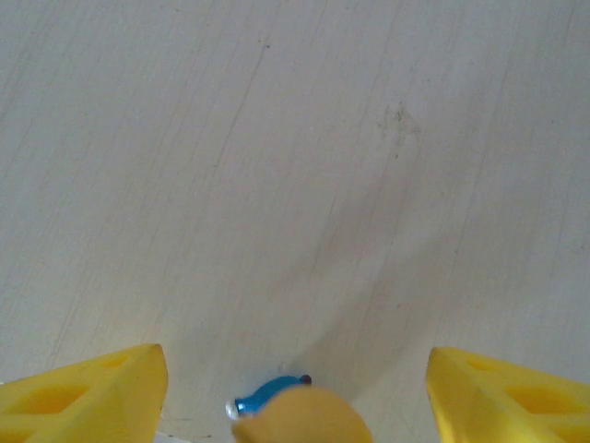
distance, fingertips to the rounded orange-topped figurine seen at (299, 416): 2.3 cm
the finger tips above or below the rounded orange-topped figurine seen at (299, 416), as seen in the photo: above
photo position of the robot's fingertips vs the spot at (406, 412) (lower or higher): higher
